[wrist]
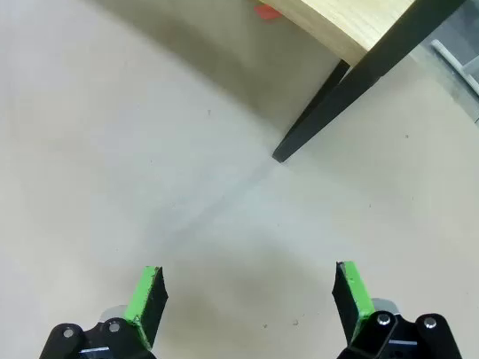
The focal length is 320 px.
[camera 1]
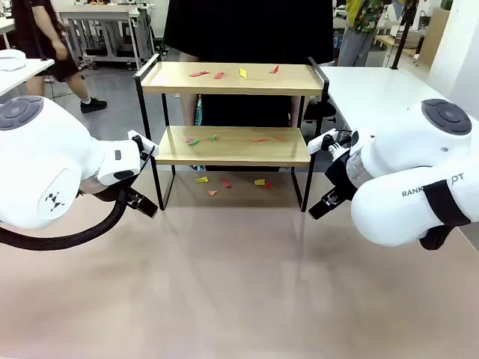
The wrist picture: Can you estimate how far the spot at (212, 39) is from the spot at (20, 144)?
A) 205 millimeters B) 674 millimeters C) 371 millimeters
A
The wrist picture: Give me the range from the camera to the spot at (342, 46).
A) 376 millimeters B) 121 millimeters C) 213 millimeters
B
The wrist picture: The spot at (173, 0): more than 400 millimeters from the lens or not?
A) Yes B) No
B
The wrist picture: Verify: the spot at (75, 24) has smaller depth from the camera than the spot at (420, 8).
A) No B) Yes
A
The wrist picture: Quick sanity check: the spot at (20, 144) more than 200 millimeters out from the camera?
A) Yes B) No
A
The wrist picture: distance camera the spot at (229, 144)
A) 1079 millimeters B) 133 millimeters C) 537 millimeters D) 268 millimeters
D
